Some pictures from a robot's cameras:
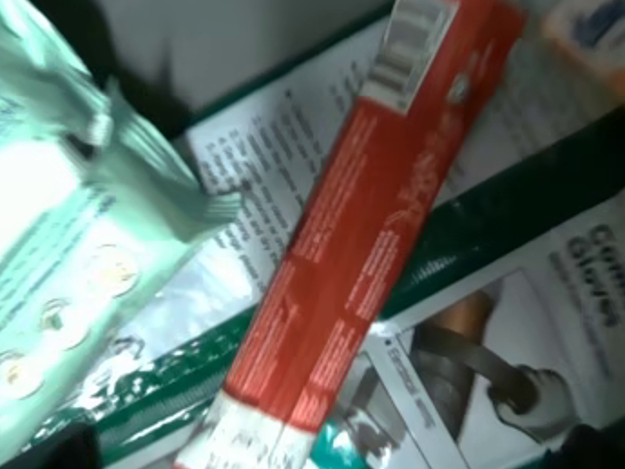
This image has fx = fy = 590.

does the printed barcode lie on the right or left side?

right

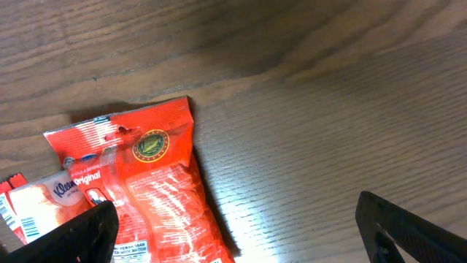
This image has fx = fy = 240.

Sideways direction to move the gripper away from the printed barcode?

right

